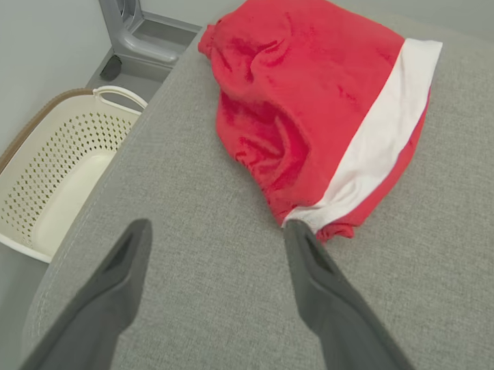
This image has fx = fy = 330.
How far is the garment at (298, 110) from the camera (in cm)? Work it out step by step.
Physical span ≈ 16.8 cm
Endpoints: (215, 79), (413, 153)
Span in pixels = √((413 − 215)² + (153 − 79)²) = 211 px
Depth = focal length × physical span ÷ span in pixels = 330 × 16.8 ÷ 211 = 26.3 cm
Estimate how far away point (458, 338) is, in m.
0.212
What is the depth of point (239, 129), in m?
0.268
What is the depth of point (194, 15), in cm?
78.6
